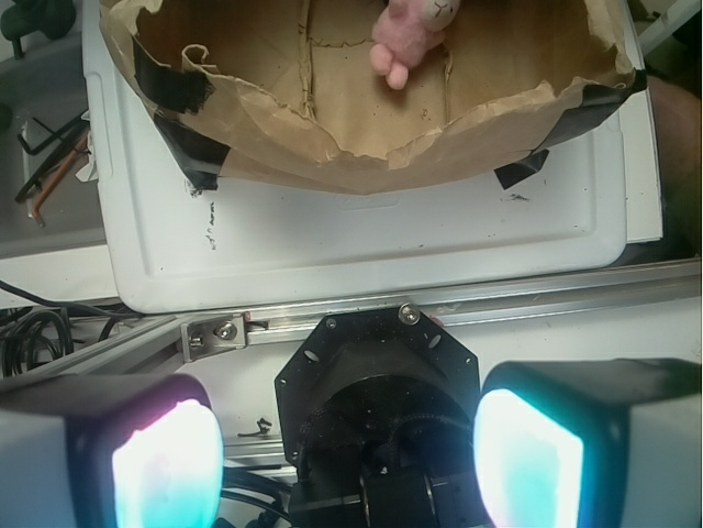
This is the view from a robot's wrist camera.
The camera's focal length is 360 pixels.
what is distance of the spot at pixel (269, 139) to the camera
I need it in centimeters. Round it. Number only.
16
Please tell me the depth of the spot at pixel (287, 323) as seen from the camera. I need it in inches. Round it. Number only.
12
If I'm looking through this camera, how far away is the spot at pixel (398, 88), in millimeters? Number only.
257
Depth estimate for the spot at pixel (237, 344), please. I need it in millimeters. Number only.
297
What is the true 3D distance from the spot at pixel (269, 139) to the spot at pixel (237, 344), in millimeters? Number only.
191
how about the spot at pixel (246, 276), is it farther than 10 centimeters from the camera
yes
